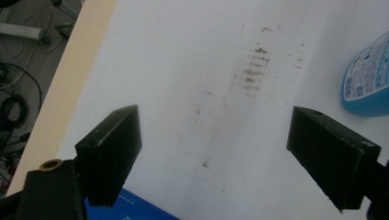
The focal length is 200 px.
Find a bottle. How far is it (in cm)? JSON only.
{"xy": [367, 77], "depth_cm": 20.2}
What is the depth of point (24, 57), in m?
1.301
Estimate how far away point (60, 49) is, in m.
1.237
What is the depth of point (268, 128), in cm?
26.8
